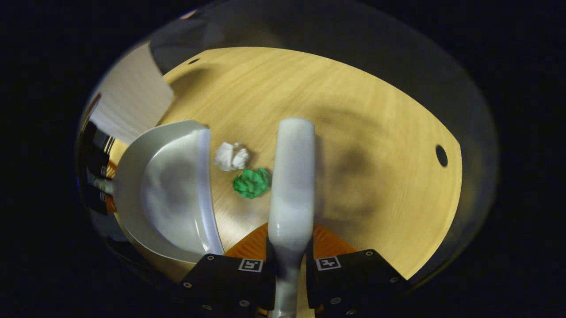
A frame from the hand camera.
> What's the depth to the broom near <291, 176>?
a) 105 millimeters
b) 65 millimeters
a
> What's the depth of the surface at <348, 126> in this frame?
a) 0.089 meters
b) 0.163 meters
b
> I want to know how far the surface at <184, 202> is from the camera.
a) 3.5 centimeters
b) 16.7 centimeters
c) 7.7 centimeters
b
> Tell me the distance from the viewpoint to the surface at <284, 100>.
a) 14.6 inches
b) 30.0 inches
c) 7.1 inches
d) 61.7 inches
c
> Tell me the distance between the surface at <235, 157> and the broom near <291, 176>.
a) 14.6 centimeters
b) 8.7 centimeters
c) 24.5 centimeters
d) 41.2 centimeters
b
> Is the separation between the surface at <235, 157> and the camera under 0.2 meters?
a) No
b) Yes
b
